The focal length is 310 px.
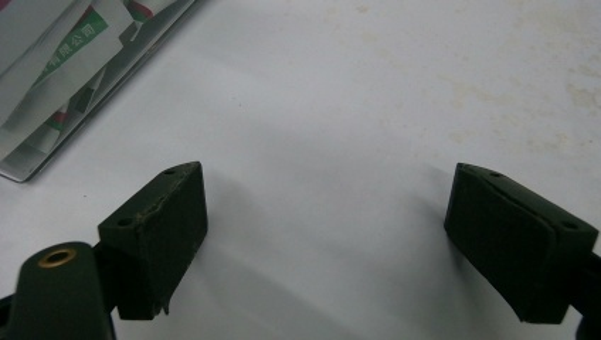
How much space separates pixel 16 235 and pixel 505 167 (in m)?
0.227

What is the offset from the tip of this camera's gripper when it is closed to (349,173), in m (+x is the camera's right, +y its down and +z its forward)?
(0.014, -0.007, 0.032)

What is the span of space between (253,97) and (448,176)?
0.343 ft

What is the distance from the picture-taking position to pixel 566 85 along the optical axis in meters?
0.157

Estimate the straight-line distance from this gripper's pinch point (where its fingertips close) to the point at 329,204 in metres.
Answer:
0.028

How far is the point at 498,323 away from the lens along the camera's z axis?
0.105 m

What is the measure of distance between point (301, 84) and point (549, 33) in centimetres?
14.1

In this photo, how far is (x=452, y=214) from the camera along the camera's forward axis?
106 mm

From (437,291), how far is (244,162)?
3.98 inches

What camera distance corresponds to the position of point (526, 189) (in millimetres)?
83

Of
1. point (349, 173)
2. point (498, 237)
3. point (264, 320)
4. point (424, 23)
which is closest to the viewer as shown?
point (498, 237)

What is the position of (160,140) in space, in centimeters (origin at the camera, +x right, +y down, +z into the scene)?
(-7.0, -1.5, 15.5)

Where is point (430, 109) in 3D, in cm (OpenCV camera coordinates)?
(6.6, -3.1, 15.5)

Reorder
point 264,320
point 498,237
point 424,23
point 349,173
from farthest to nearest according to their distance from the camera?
point 424,23 → point 349,173 → point 264,320 → point 498,237

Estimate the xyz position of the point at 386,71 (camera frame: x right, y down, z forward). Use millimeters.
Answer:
(47, -53, 165)

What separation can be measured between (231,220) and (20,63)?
0.112 metres

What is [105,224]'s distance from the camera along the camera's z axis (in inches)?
2.58

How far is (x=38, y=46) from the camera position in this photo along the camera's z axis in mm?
133

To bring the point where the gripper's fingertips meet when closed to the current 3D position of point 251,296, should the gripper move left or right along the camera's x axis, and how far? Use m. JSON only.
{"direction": "left", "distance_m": 0.029}

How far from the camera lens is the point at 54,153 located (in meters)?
0.156

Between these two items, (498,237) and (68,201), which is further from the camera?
(68,201)

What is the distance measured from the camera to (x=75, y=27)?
141 millimetres

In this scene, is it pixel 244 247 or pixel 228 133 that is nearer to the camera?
pixel 244 247

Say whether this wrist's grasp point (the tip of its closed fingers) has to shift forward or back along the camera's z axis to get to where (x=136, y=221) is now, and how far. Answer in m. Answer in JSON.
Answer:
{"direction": "back", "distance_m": 0.046}

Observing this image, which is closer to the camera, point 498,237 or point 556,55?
point 498,237

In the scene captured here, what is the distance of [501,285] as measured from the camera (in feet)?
0.269
